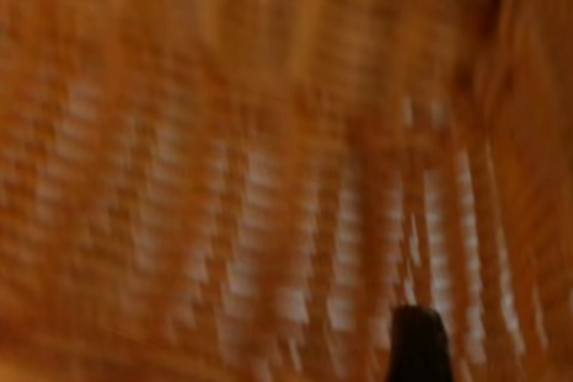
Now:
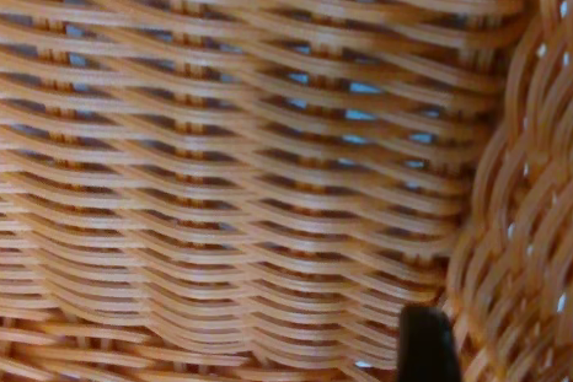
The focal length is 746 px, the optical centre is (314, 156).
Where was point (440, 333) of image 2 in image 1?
on the gripper
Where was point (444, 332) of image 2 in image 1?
on the gripper
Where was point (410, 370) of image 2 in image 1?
on the gripper
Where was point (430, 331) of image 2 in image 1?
on the gripper
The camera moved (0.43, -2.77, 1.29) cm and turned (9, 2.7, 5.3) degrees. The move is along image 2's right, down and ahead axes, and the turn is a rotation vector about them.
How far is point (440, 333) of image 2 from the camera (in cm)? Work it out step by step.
Same point in image 1: it moves with the camera, so can't triangulate
Estimated depth ≈ 11.3 cm
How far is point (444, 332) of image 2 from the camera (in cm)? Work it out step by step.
Same point in image 1: it moves with the camera, so can't triangulate
Estimated depth ≈ 11.3 cm
